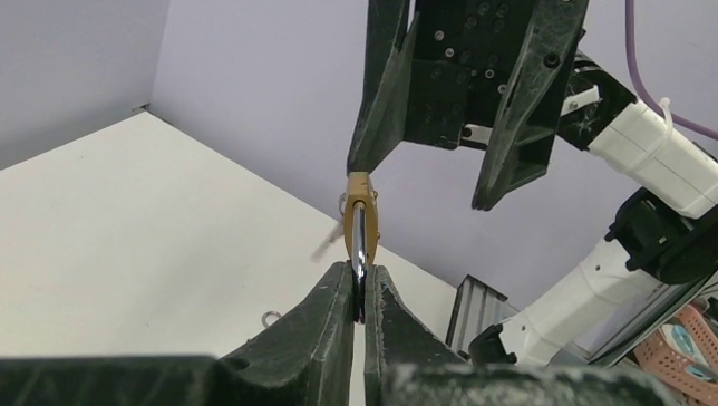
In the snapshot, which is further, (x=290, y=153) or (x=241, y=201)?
(x=290, y=153)

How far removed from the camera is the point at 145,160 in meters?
0.849

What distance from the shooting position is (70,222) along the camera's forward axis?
2.229ft

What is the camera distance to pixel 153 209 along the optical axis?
76.3 cm

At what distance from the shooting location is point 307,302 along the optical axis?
0.107 m

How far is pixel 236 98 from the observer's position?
0.944 meters

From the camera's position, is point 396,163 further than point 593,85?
Yes

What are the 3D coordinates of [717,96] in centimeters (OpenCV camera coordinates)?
(56.7, -16.9, 73.9)

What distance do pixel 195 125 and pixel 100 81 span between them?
19.7cm

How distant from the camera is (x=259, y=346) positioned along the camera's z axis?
0.084 m

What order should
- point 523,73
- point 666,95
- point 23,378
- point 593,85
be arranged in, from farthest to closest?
point 666,95
point 593,85
point 523,73
point 23,378

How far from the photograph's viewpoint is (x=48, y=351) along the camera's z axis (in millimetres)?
533

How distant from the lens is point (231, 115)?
0.962 meters

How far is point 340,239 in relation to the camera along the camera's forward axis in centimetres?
89.6

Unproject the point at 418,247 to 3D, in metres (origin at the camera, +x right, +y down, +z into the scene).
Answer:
(0.120, 0.088, 0.962)

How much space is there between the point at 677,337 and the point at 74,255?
46.70 inches

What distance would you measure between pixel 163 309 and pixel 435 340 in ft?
2.031

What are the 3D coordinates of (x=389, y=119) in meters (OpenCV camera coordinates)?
(0.017, -0.044, 0.260)

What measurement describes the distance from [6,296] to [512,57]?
603 millimetres

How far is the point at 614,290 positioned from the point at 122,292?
1.951 ft

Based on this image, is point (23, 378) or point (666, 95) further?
point (666, 95)

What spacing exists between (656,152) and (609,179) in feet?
1.393

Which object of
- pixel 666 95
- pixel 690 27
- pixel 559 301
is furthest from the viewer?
pixel 666 95
